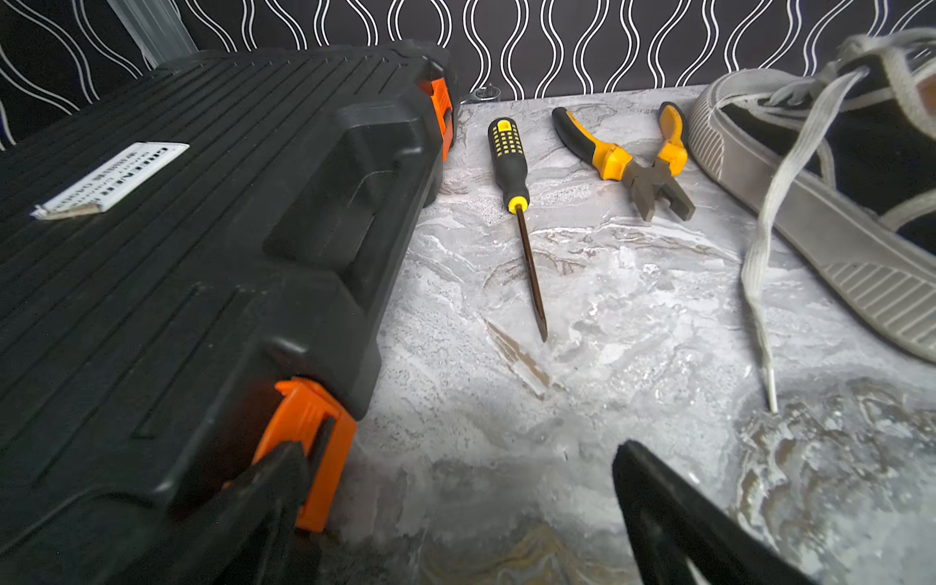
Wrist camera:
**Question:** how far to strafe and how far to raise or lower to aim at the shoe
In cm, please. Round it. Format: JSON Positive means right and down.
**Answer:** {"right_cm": 21, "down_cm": -7}

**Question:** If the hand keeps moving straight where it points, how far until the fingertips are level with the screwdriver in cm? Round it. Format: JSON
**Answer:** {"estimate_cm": 19}

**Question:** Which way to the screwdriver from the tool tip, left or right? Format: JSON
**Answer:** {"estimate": "right"}

